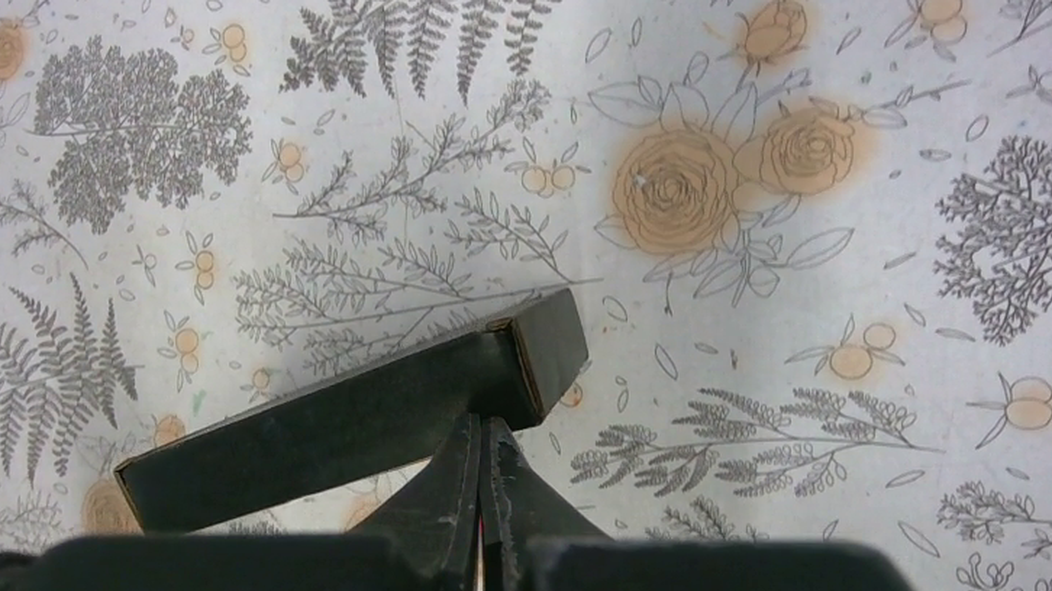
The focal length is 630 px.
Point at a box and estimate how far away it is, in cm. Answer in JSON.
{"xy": [358, 426], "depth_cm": 15.6}
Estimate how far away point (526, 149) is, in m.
0.22
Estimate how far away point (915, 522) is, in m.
0.19
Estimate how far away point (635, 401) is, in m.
0.21
